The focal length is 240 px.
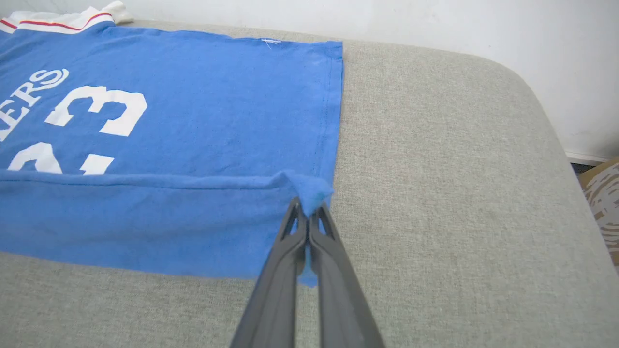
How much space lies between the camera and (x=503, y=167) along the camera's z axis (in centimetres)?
22.0

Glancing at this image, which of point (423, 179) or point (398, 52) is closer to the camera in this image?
point (423, 179)

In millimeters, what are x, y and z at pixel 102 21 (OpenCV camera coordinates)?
(-254, -187, 282)

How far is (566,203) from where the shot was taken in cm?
20.8

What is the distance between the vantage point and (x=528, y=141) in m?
0.24

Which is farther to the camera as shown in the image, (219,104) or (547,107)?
(547,107)

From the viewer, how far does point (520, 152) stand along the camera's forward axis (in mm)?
232

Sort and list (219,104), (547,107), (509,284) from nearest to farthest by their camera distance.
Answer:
(509,284) → (219,104) → (547,107)

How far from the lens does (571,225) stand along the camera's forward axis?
0.20m

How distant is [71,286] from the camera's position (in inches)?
6.12

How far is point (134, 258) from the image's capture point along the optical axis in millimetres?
147

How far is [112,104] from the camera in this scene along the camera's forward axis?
22.5cm

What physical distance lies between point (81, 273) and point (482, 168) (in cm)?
33.2

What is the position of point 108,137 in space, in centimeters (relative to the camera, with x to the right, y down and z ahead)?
(-17.6, -3.2, 20.6)

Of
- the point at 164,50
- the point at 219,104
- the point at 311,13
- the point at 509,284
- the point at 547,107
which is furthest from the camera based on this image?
the point at 547,107

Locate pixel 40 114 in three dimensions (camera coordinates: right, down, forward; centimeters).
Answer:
(-25.5, -5.6, 21.5)

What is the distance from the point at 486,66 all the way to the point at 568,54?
0.26 metres

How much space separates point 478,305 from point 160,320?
215 millimetres

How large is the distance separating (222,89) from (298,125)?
3.53 inches

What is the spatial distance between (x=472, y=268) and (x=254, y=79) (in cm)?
25.7

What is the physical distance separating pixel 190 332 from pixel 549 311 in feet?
0.82

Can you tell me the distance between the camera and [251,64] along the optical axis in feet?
0.87

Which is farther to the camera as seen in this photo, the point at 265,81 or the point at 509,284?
the point at 265,81
